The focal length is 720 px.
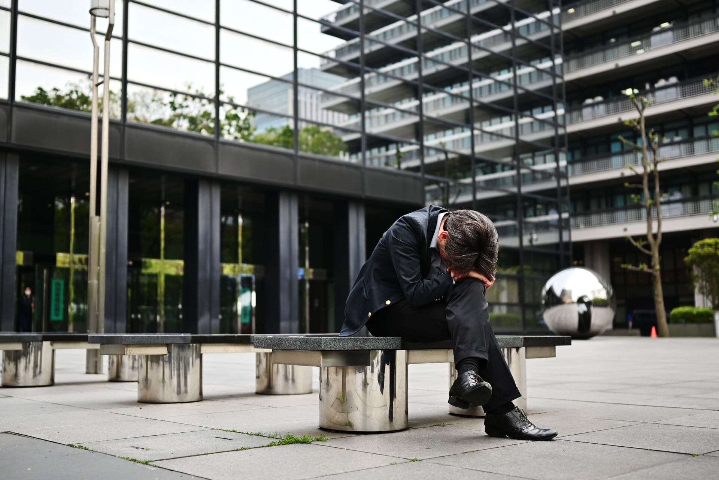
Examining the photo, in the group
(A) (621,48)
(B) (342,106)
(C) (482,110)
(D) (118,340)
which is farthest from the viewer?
(A) (621,48)

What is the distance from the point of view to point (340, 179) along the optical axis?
72.7 ft

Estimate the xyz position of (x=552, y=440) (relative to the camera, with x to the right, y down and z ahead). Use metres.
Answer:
(1.11, 1.15, 4.13)

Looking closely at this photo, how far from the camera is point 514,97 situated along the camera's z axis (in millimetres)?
29406

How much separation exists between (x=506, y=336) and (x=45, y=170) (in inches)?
642

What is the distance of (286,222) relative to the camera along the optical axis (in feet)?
69.5

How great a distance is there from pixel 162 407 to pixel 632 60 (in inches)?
1506

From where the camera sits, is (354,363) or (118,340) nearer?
(354,363)

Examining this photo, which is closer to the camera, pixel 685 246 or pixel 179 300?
pixel 179 300

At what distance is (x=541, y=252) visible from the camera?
98.5 ft

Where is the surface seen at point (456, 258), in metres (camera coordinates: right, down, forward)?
(0.58, 0.11, 4.27)

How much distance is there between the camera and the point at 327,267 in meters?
27.0

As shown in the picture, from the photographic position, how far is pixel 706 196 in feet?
118

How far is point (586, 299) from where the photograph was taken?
2219 centimetres

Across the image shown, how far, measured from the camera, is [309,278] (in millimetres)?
26516

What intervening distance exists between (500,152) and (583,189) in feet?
52.5

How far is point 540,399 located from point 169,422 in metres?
3.37

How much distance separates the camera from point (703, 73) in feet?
127

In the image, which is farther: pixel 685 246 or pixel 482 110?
pixel 685 246

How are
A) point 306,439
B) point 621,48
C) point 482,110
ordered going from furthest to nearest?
point 621,48 > point 482,110 > point 306,439

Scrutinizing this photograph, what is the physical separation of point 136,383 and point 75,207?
14.2 meters

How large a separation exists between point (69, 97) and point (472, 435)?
15.7 metres

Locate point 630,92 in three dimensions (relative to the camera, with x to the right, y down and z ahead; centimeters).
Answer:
(1082, -587, 2867)
